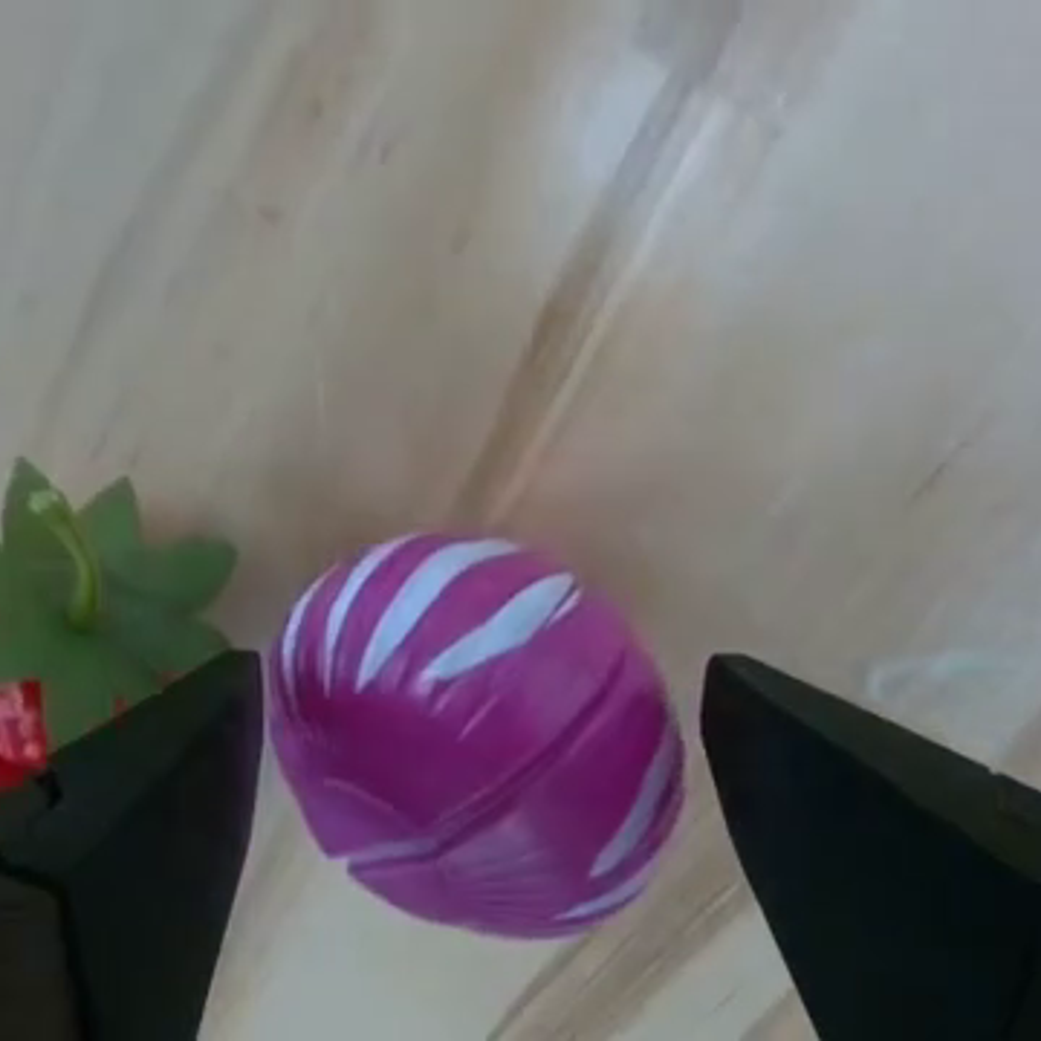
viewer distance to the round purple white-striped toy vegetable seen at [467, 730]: 10.6 centimeters
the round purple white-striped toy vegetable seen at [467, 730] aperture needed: 4.6 centimeters
